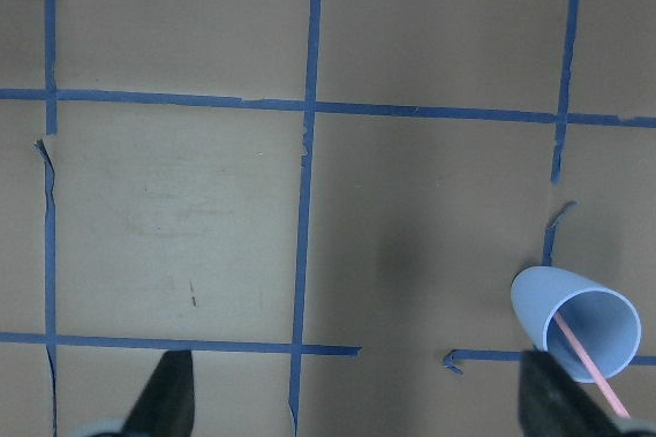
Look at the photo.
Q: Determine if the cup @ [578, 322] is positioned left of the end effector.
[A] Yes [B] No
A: [B] No
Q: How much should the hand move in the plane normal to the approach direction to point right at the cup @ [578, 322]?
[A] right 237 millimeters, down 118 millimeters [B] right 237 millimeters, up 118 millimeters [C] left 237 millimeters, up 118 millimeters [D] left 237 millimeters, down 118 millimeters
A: [A] right 237 millimeters, down 118 millimeters
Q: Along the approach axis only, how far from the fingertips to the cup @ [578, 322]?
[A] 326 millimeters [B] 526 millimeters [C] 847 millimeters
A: [A] 326 millimeters
